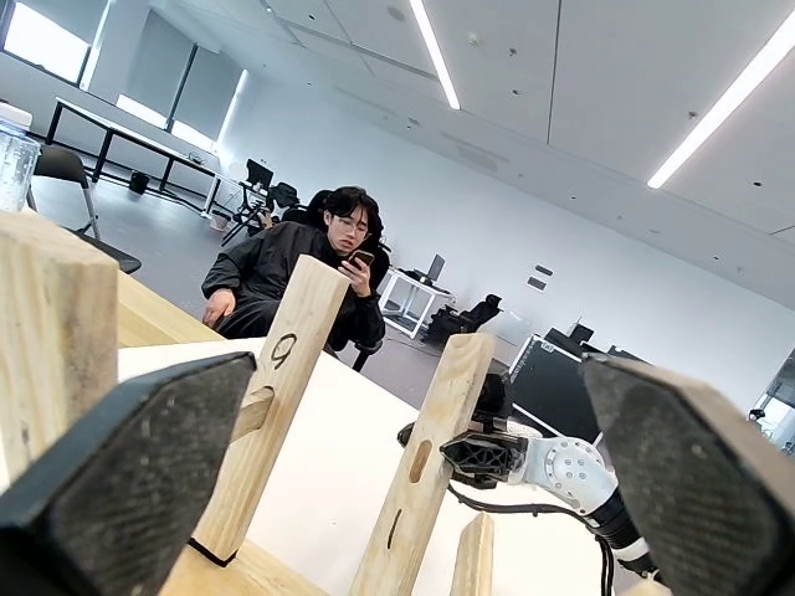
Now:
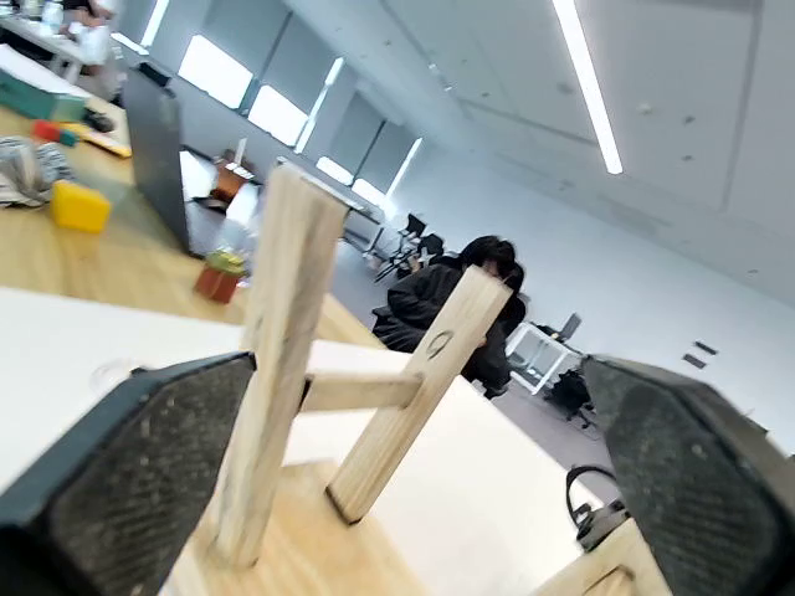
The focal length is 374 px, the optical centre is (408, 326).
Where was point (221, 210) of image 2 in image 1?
out of view
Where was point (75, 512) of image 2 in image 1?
on the gripper
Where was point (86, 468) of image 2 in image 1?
on the gripper
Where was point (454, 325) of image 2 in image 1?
moved
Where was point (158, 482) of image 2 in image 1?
on the gripper
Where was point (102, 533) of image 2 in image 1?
on the gripper
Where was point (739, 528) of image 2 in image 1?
on the gripper
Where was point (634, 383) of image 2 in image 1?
on the gripper
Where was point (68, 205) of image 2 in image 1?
out of view
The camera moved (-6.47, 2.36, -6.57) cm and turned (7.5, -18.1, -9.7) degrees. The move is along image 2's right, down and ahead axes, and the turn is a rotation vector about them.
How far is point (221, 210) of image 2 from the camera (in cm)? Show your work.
In image 1: out of view, so can't triangulate
Depth by eye: about 90.1 cm
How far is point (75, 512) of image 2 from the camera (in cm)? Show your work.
In image 1: it moves with the camera, so can't triangulate
Depth by eye: about 4.7 cm
